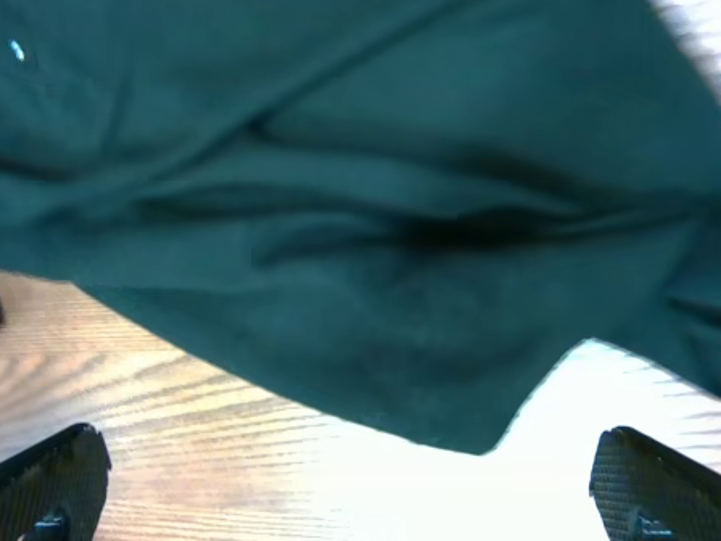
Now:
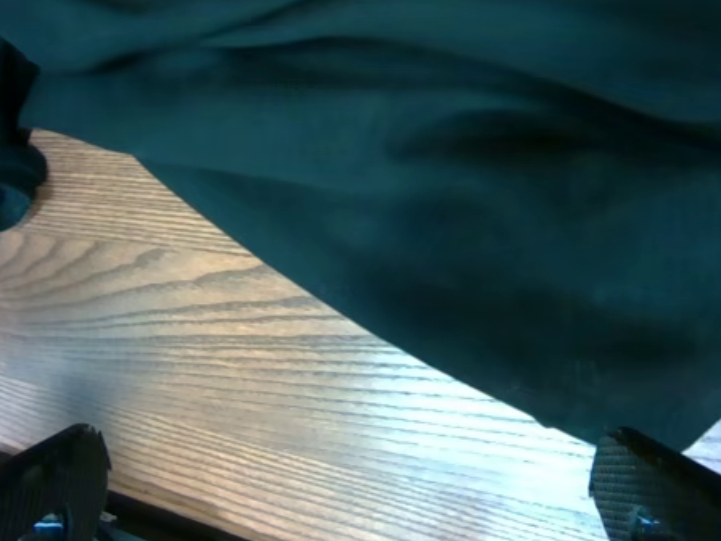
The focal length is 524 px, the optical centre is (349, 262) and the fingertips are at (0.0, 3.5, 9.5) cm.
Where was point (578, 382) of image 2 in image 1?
[419, 403]
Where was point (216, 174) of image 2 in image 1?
[137, 290]
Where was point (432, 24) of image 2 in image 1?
[277, 170]
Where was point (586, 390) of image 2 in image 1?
[425, 408]
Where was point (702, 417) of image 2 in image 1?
[504, 413]
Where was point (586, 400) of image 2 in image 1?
[427, 415]
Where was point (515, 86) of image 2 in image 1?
[340, 206]
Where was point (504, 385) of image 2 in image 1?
[371, 416]
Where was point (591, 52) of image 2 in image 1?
[385, 181]
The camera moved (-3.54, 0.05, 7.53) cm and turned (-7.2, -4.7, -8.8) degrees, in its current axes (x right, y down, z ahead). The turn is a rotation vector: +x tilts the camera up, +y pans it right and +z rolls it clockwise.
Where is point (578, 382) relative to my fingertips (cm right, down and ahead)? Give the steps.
Same point in image 1: (419, 403)
Lens distortion: small
Without the rotation = (419, 403) rotated by (7.2, 4.7, 8.8) degrees = (444, 348)
Shift in x = 444 - 578 = -134 px
Pixels from centre = 444 - 349 = 95 px
Depth = (focal length * move right - pixels from centre * move ahead) / shift = (524 * (-3.54) - 95 * 7.53) / (-134) = (-1854.96 - 715.35) / (-134) = -2570.31 / (-134) = 19.2 cm
Right of the camera = (x - centre x) * depth / focal length = (578 - 349) * 19.2 / 524 = 8.4 cm
Down from the camera = (y - centre y) * depth / focal length = (382 - 262) * 19.2 / 524 = 4.4 cm
From the fingertips = (right, down, depth) - fingertips = (8.4, 4.4, 19.2) - (0.0, 3.5, 9.5) = (8.4, 0.9, 9.7) cm
Between the fingers? no
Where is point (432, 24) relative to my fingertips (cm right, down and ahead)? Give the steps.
Same point in image 1: (277, 170)
Lens distortion: small
Without the rotation = (277, 170) rotated by (7.2, 4.7, 8.8) degrees = (339, 94)
Shift in x = 339 - 432 = -93 px
Pixels from centre = 339 - 349 = -10 px
Depth = (focal length * move right - pixels from centre * move ahead) / shift = (524 * (-3.54) - (-10) * 7.53) / (-93) = (-1854.96 - (-75.3)) / (-93) = -1779.66 / (-93) = 19.1 cm
Right of the camera = (x - centre x) * depth / focal length = (432 - 349) * 19.1 / 524 = 3.0 cm
Down from the camera = (y - centre y) * depth / focal length = (24 - 262) * 19.1 / 524 = -8.7 cm
From the fingertips = (right, down, depth) - fingertips = (3.0, -8.7, 19.1) - (0.0, 3.5, 9.5) = (3.0, -12.2, 9.6) cm
Between the fingers? no
